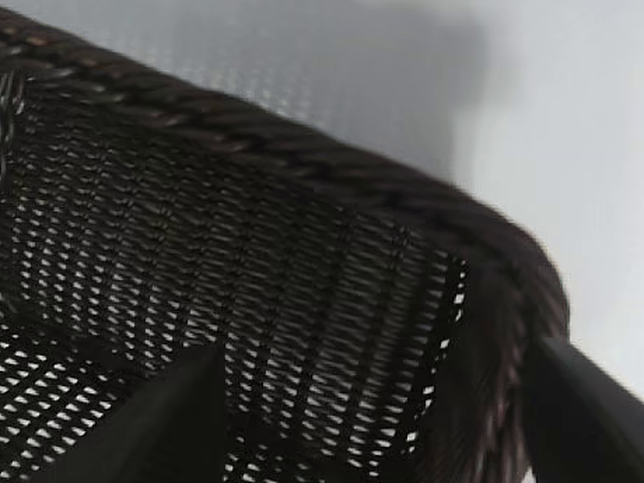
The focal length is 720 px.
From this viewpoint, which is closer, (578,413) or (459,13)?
(578,413)

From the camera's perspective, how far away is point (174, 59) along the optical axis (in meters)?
0.358

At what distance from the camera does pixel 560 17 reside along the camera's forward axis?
31.0cm

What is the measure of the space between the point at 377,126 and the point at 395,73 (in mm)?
26

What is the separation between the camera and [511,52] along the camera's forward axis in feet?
1.041

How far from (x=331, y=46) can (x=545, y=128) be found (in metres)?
0.106

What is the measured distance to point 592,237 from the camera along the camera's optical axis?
31.0 cm

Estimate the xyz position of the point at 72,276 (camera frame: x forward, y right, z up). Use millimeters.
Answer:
(369, -124, -17)

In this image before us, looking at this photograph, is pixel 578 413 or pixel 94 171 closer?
pixel 578 413

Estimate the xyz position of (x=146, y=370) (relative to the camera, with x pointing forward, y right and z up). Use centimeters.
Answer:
(35.6, -8.4, -6.2)

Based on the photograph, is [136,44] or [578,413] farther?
[136,44]

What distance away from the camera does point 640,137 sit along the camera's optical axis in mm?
302

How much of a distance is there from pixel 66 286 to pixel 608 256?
26.0cm

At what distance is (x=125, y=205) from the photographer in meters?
0.361

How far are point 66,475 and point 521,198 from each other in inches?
10.58

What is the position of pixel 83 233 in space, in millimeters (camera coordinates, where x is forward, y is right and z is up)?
(367, -119, 4)

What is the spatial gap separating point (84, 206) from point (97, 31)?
0.291ft

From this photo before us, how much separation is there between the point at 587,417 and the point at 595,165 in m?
0.234

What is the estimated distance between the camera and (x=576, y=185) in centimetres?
31.1

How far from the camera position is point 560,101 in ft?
1.023

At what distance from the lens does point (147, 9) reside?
359 millimetres
